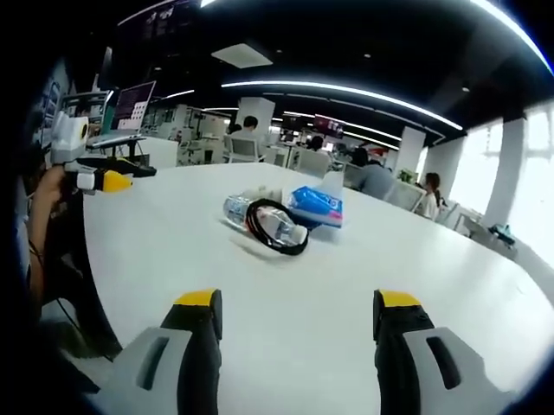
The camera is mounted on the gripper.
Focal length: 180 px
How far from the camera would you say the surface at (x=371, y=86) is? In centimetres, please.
roughly 305.8 cm
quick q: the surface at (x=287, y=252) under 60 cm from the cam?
yes
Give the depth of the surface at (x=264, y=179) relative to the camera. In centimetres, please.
roughly 82.8 cm
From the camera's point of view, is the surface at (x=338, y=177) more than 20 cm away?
yes
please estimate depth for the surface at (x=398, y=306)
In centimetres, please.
roughly 7.5 cm
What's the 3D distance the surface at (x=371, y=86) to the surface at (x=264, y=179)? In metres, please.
roughly 3.871 m
